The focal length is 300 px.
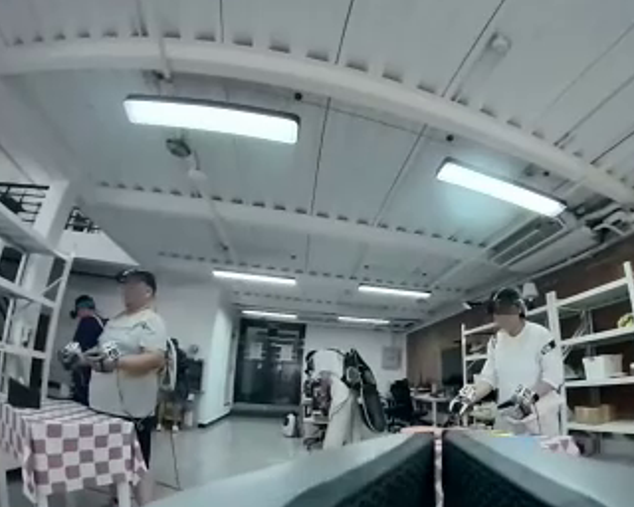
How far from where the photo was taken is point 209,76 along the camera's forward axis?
209.7cm

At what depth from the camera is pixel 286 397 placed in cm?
541.5

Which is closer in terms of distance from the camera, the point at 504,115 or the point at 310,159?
the point at 504,115

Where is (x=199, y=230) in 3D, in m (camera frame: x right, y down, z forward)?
(-1.671, -0.326, 4.457)

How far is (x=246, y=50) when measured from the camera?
1.824m

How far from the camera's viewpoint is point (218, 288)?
591.5 cm

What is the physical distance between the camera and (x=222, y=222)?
395.2cm

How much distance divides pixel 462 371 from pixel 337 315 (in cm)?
244.5

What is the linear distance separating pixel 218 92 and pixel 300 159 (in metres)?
0.901

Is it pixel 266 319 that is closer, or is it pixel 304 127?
pixel 304 127

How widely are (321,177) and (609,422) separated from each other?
3732 millimetres

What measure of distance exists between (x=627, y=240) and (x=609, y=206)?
1.806ft

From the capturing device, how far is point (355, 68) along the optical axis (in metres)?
1.846

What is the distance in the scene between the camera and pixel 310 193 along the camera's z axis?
3.283 m

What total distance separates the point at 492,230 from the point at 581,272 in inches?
50.71

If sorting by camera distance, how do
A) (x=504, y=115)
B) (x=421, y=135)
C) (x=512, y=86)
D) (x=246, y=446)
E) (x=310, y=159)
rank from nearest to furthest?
(x=512, y=86), (x=504, y=115), (x=421, y=135), (x=310, y=159), (x=246, y=446)

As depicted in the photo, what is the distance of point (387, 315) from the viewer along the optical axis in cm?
537.9

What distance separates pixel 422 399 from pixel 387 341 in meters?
1.317

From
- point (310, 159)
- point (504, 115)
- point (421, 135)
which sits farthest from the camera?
point (310, 159)

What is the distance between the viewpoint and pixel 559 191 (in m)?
2.314

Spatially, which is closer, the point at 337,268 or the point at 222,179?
the point at 222,179

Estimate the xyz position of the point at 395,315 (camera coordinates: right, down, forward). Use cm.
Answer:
(140.3, 116.3, 535.8)

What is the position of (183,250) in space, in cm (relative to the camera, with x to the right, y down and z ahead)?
(-223.4, -6.8, 522.4)
